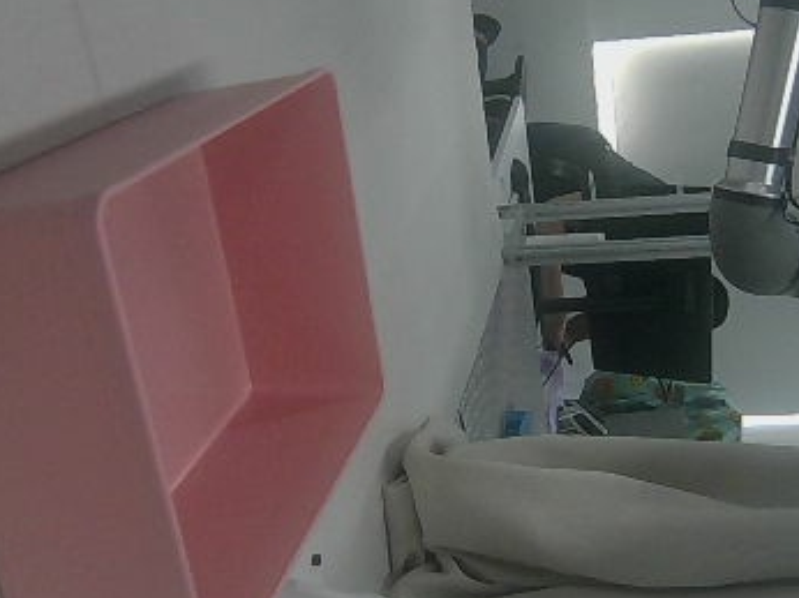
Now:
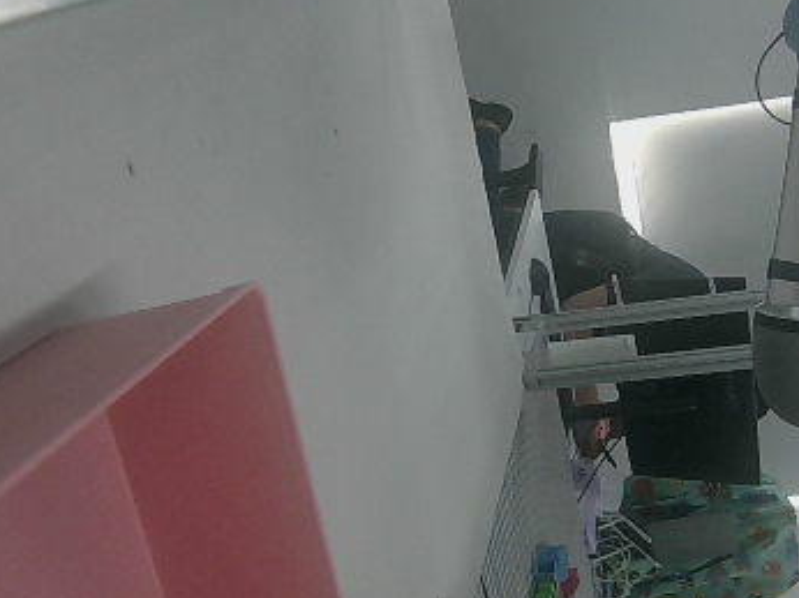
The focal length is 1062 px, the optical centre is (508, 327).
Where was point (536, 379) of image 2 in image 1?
[513, 256]
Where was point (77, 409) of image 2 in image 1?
[229, 115]
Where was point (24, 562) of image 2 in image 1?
[154, 259]
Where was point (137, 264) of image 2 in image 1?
[224, 61]
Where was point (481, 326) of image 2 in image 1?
[469, 197]
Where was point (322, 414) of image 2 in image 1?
hidden
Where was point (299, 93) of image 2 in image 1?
out of view
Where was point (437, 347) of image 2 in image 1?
[433, 203]
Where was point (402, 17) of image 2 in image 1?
out of view
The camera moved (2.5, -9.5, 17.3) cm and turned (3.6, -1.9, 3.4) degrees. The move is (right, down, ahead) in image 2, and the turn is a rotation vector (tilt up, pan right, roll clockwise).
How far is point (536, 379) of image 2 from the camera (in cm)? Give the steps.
Same point in image 1: (513, 256)
Lens distortion: small
With the camera's turn undone = (513, 256) rotated by (-3.6, 1.9, -3.4) degrees = (546, 322)
Shift in y = 322 - 379 = -57 px
Pixels from centre = 322 - 327 = -5 px
Depth = (focal length * move down - pixels from centre * move ahead) / shift = (1062 * (-9.5) - (-5) * 17.3) / (-57) = (-10089 - (-86.5)) / (-57) = -10002.5 / (-57) = 175.5 cm
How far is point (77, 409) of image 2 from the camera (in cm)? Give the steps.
Same point in image 1: (229, 115)
Lens distortion: small
With the camera's turn undone = (229, 115) rotated by (-3.6, 1.9, -3.4) degrees = (259, 201)
Shift in y = 201 - 409 = -208 px
Pixels from centre = 201 - 327 = -126 px
Depth = (focal length * move down - pixels from centre * move ahead) / shift = (1062 * (-9.5) - (-126) * 17.3) / (-208) = (-10089 - (-2179.8)) / (-208) = -7909.2 / (-208) = 38.0 cm
